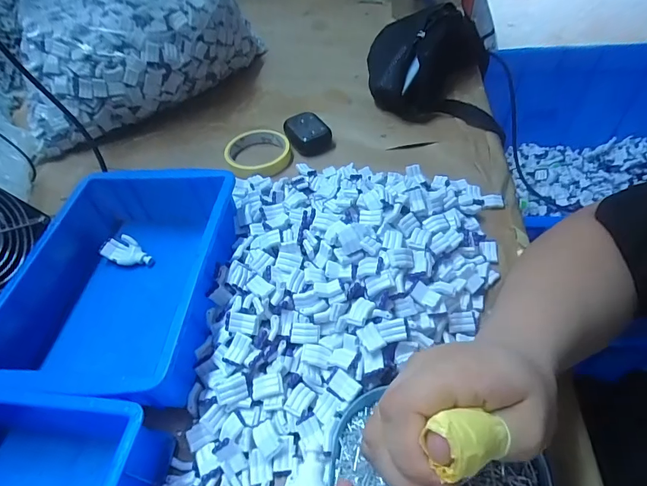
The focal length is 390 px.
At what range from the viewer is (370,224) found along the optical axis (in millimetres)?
379

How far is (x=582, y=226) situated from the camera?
1.132 ft

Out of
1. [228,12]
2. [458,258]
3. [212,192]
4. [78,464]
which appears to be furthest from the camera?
[228,12]

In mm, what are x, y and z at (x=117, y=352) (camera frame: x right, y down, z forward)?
(-201, 106, 378)

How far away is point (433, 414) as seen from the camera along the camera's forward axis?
0.171 metres

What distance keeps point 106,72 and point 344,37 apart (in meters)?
0.501

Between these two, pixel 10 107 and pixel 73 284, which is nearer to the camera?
pixel 73 284

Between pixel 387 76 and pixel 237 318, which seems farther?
pixel 387 76

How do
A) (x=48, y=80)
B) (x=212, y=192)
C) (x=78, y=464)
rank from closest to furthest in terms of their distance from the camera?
(x=78, y=464)
(x=212, y=192)
(x=48, y=80)

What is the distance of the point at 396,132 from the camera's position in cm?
55.7

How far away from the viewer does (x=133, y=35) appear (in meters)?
0.553

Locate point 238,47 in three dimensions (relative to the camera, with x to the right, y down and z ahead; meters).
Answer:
(-0.149, -0.344, 0.686)

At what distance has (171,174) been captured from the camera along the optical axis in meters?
0.433

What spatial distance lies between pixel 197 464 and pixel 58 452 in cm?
11.8

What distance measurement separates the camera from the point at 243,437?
0.301 m

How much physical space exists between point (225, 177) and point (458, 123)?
0.356 metres

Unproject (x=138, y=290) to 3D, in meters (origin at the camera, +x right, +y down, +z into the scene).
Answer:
(-0.202, 0.052, 0.424)

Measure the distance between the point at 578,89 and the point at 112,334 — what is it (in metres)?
0.989

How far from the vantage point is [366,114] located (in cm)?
61.7

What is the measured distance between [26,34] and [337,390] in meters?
0.668

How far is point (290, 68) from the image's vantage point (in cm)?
75.1

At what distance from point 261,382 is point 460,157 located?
384 millimetres
